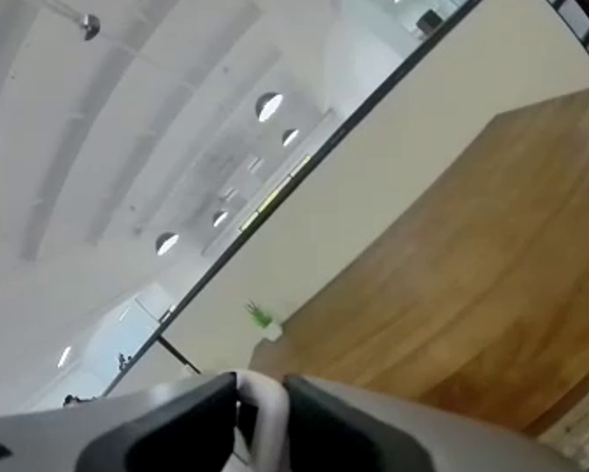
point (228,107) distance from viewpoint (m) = 4.44
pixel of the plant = (262,318)
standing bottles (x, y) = Standing bottles not visible.
